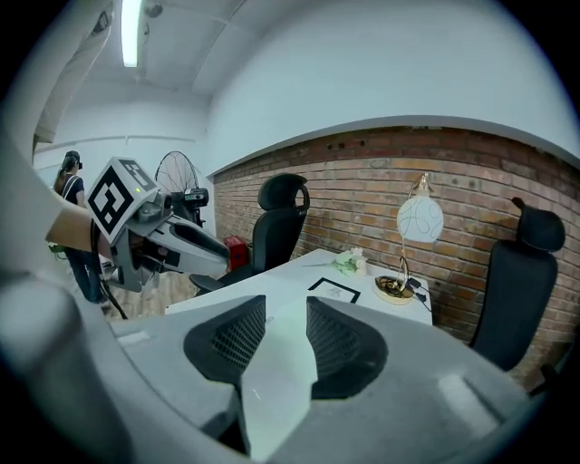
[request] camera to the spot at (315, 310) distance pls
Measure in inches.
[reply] 3.5 in
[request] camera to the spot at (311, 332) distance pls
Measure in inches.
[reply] 3.7 in
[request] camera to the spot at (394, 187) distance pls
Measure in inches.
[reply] 20.7 in
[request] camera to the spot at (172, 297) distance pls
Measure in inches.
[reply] 45.5 in
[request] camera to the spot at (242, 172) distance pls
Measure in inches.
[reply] 58.2 in
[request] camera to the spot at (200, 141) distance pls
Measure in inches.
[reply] 82.6 in
